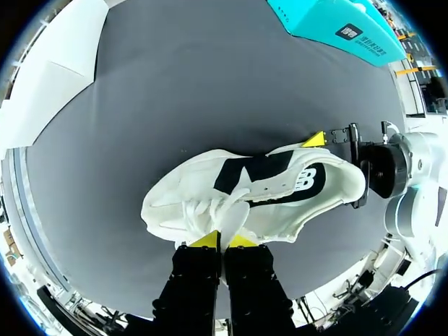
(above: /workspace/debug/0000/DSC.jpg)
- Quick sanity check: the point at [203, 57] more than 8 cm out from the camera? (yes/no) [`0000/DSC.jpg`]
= Yes
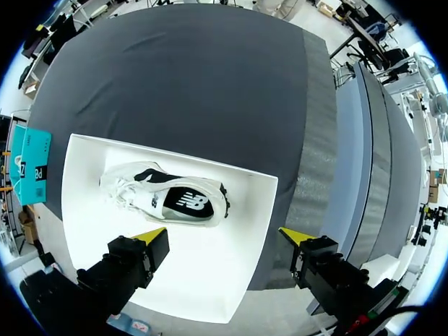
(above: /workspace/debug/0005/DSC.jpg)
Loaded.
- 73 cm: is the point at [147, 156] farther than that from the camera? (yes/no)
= No
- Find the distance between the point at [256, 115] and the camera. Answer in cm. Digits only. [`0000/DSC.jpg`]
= 21.6
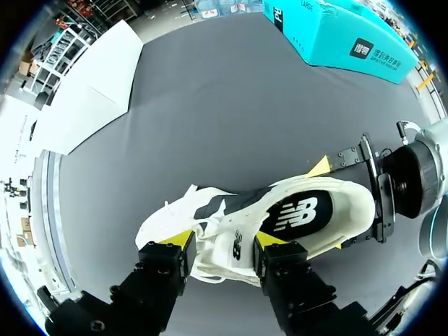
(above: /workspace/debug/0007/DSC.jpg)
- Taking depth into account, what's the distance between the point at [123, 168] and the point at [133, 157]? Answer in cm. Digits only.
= 3.3
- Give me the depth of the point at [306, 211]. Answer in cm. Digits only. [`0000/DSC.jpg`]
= 17.1
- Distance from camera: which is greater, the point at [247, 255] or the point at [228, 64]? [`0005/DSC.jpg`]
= point at [228, 64]
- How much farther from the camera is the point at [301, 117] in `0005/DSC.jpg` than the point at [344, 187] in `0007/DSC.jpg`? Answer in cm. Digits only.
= 24.6
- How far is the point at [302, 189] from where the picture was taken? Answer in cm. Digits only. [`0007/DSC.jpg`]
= 12.4
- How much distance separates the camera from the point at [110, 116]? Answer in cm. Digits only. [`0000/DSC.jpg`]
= 19.5
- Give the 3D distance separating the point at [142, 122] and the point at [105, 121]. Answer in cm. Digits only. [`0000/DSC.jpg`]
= 8.2
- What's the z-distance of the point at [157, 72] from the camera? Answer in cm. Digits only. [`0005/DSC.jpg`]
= 32.8
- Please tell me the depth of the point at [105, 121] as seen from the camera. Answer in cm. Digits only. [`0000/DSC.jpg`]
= 19.5
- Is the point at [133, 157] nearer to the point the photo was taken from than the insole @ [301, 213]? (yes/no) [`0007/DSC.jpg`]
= No
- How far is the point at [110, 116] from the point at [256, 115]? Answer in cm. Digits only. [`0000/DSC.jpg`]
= 24.2
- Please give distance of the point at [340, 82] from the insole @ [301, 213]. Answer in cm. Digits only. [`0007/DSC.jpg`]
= 27.5
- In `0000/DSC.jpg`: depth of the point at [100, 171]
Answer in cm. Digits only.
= 20.7
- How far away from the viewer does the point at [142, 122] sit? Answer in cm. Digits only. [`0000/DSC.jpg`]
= 20.3
